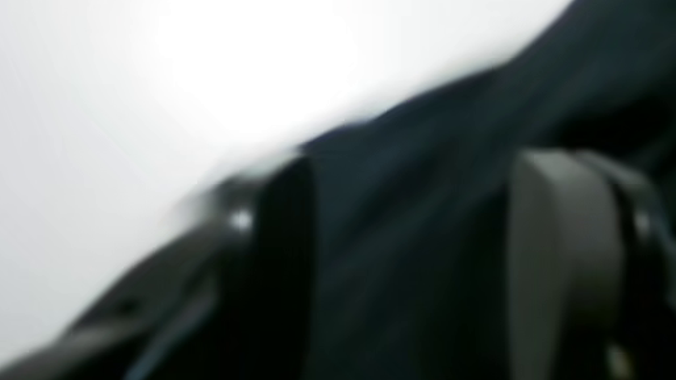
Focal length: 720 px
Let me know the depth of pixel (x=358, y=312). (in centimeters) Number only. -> 21
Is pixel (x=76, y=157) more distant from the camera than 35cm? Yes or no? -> No.
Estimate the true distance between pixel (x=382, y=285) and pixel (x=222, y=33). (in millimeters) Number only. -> 111
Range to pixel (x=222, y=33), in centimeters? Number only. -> 26
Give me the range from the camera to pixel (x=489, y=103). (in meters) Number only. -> 0.24
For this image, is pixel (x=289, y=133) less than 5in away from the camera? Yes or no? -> No.
